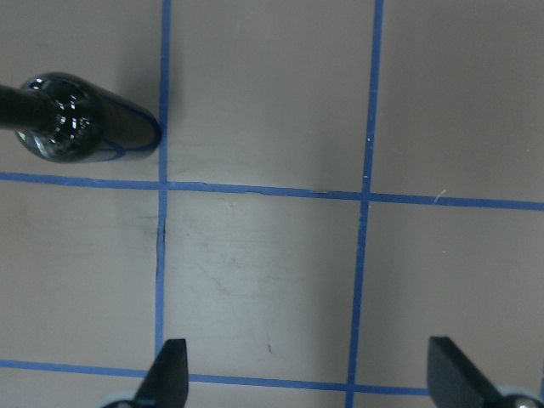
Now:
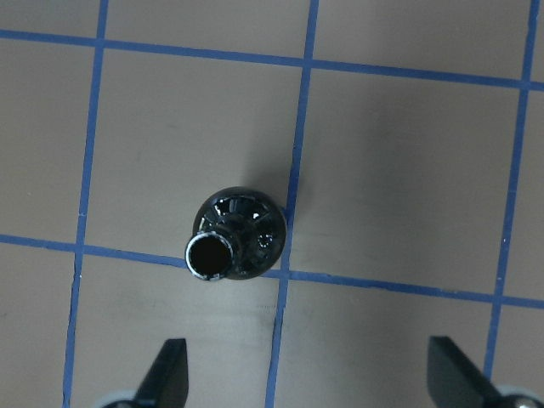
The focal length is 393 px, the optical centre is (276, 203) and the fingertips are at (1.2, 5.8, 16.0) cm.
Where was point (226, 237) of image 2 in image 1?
out of view
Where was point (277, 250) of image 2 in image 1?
[96, 133]
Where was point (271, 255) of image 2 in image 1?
[90, 136]
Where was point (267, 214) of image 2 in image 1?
[85, 101]
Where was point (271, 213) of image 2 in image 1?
[93, 102]
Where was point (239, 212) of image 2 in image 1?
[48, 90]
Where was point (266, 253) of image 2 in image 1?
[84, 134]
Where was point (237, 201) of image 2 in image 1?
[54, 82]
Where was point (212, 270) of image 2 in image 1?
out of view
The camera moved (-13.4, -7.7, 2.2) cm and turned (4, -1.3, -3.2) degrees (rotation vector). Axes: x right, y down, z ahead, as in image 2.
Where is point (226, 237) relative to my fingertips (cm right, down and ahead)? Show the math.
In image 1: out of view, so can't triangulate
Depth by eye ≈ 22.6 cm
Right of the camera = (x - centre x) * depth / focal length = (226 - 276) * 22.6 / 393 = -2.9 cm
Down from the camera = (y - centre y) * depth / focal length = (237 - 203) * 22.6 / 393 = 2.0 cm
From the fingertips = (right, down, depth) - fingertips = (-2.9, 2.0, 22.6) - (1.2, 5.8, 16.0) = (-4.1, -3.8, 6.6) cm
Between the fingers? no
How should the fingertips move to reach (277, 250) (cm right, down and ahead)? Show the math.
In image 1: (96, 133)
Lens distortion: small
Without the rotation = (96, 133) rotated by (-4, 1.3, 3.2) degrees = (112, 152)
Disparity in x = 112 - 277 = -165 px
Pixels from centre = 112 - 276 = -164 px
Depth = (focal length * move right - pixels from centre * move ahead) / disparity = (393 * (-13.4) - (-164) * 2.2) / (-165) = (-5266.2 - (-360.8)) / (-165) = -4905.4 / (-165) = 29.7 cm
Right of the camera = (x - centre x) * depth / focal length = (277 - 276) * 29.7 / 393 = 0.1 cm
Down from the camera = (y - centre y) * depth / focal length = (250 - 203) * 29.7 / 393 = 3.6 cm
From the fingertips = (right, down, depth) - fingertips = (0.1, 3.6, 29.7) - (1.2, 5.8, 16.0) = (-1.1, -2.2, 13.7) cm
Between the fingers? no
